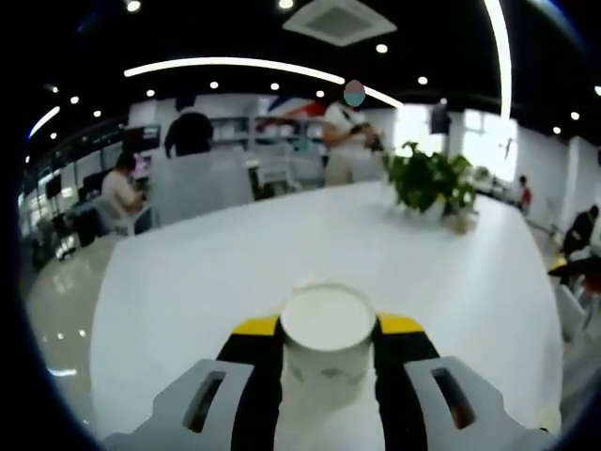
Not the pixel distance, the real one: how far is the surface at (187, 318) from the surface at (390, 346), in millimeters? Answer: ~348 mm
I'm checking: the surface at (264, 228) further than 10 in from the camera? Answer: Yes.
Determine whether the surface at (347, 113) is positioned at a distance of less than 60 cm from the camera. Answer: No.
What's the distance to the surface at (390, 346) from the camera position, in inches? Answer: The surface at (390, 346) sits about 2.9 in away.
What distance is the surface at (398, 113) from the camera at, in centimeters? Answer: 499.9 cm.
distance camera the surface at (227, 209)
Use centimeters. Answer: Approximately 78.7 cm.
